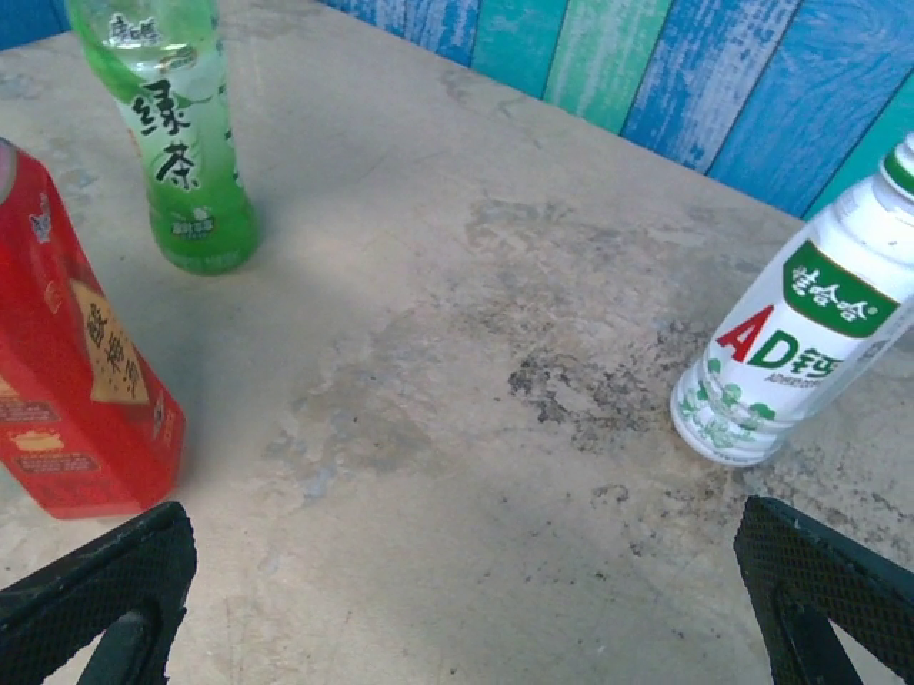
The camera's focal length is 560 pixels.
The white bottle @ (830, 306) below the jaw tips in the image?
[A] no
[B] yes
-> A
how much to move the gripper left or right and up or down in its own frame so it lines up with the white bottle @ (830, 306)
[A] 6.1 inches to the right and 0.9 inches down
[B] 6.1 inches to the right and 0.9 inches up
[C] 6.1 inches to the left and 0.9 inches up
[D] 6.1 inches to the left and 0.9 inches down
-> A
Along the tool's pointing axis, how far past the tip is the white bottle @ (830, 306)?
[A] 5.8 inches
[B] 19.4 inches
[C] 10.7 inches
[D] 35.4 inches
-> A
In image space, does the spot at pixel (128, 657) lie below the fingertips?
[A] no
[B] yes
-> B
